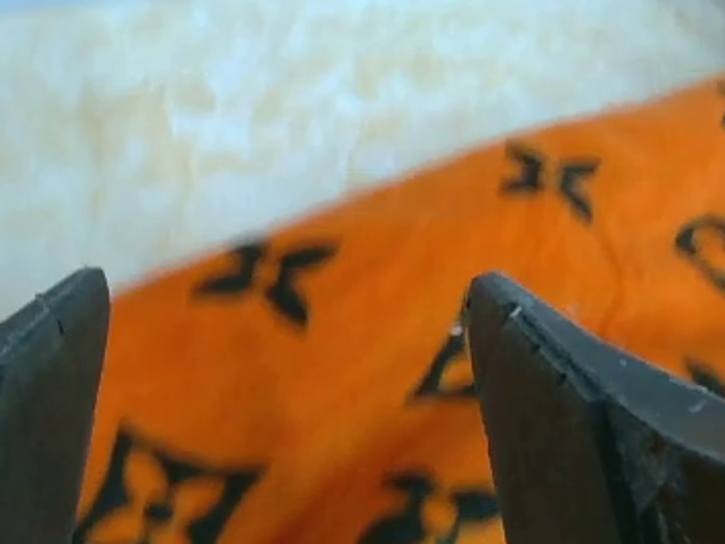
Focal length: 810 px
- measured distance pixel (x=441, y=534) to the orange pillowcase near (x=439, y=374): 61 millimeters
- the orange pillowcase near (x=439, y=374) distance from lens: 318 millimeters
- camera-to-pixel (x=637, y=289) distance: 363 millimeters
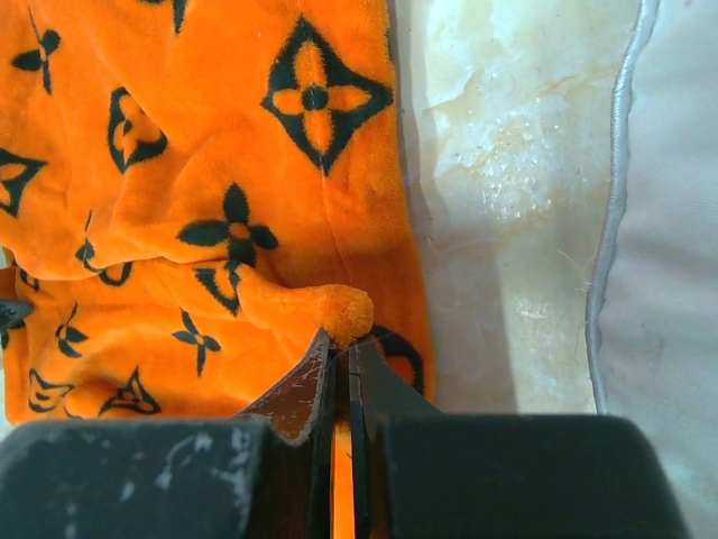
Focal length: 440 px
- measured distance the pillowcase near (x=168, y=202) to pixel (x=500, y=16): 182 millimeters
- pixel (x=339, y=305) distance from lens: 141 millimeters
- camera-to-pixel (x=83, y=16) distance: 239 millimeters
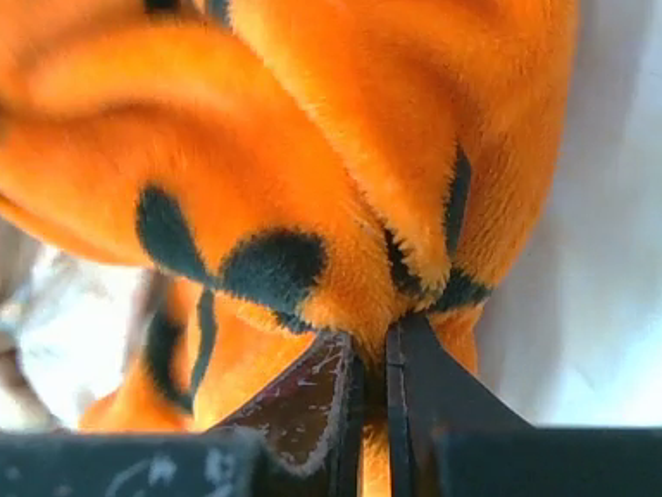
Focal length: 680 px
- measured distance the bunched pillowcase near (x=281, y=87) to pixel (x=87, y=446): 107 millimeters
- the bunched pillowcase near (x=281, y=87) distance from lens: 137 millimeters
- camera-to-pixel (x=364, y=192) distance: 125 millimeters
